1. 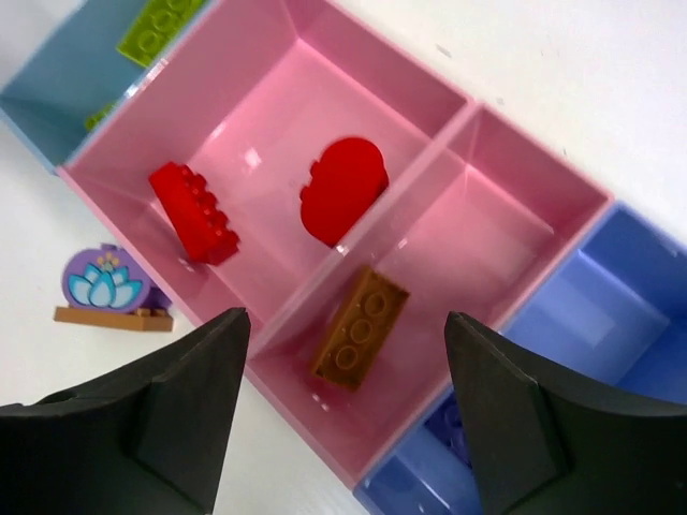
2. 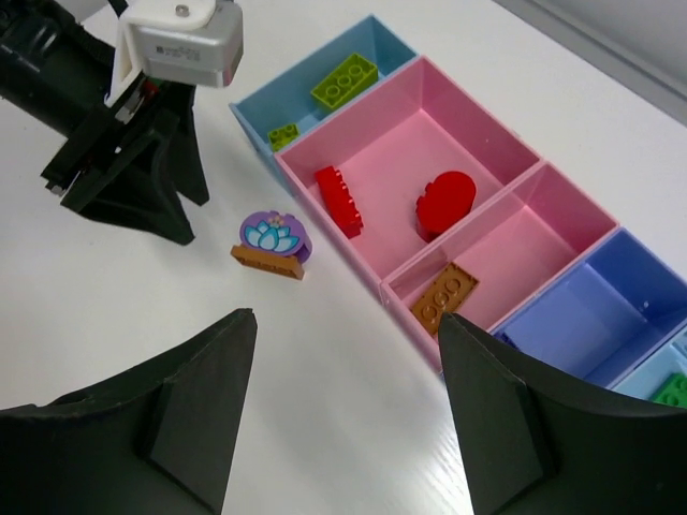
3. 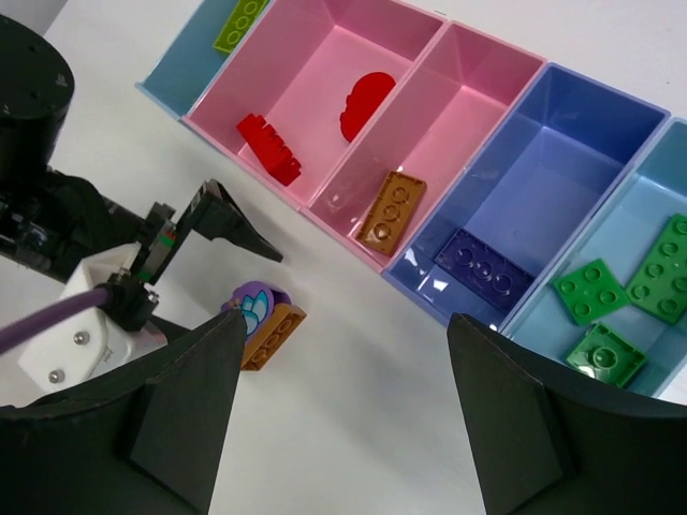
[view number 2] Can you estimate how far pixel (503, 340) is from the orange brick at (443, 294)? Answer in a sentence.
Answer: In the real scene, the orange brick at (443, 294) and pixel (503, 340) are separated by 6.2 centimeters, point to point.
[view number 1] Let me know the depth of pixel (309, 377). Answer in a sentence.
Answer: The depth of pixel (309, 377) is 23.9 centimeters.
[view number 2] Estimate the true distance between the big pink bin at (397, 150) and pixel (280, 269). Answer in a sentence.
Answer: The distance of the big pink bin at (397, 150) from pixel (280, 269) is about 17.0 centimeters.
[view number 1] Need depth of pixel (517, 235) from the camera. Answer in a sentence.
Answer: The camera is separated from pixel (517, 235) by 24.6 centimeters.
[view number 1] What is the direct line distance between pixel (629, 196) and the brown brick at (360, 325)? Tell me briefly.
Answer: Straight-line distance, pixel (629, 196) to the brown brick at (360, 325): 17.4 centimeters.
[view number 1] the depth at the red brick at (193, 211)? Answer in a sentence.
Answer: The depth of the red brick at (193, 211) is 25.3 centimeters.
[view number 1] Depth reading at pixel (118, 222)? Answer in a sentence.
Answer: From the lens, pixel (118, 222) is about 22.2 centimeters away.
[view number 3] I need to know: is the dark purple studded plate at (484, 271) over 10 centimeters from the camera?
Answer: yep
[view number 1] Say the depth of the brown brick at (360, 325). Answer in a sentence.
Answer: The brown brick at (360, 325) has a depth from the camera of 24.8 centimeters.
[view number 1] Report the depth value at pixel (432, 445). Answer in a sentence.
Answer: The distance between the lens and pixel (432, 445) is 23.6 centimeters.
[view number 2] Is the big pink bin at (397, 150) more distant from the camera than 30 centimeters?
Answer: yep
